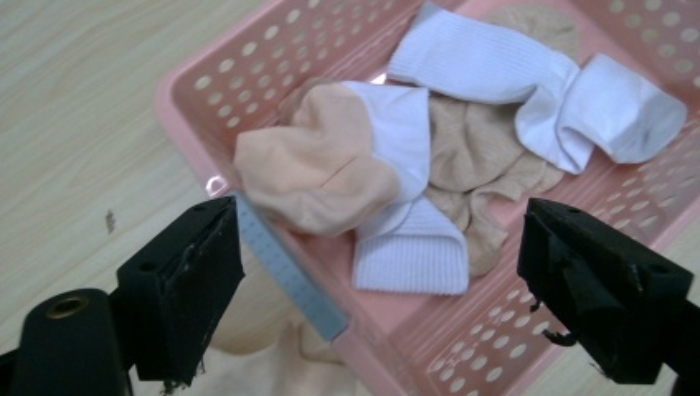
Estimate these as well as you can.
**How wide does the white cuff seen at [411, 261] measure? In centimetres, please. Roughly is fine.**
6

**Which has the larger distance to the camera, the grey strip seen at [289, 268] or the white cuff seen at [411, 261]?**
white cuff

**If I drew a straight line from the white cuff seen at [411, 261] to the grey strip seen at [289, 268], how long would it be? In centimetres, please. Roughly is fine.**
9

